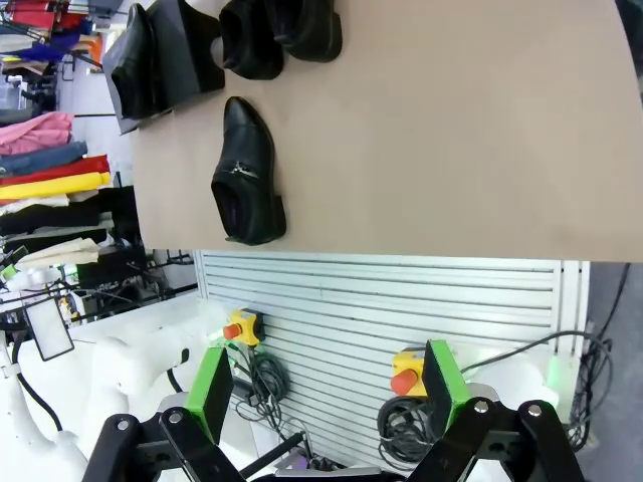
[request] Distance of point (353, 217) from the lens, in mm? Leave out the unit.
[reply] 538
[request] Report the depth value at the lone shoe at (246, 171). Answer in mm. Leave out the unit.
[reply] 576
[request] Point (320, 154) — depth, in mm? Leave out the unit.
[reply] 552
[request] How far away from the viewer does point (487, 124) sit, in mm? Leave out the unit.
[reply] 386
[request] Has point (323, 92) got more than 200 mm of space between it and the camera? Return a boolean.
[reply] true
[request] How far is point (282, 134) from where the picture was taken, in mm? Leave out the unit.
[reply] 594
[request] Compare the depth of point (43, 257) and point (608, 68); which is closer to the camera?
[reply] point (608, 68)
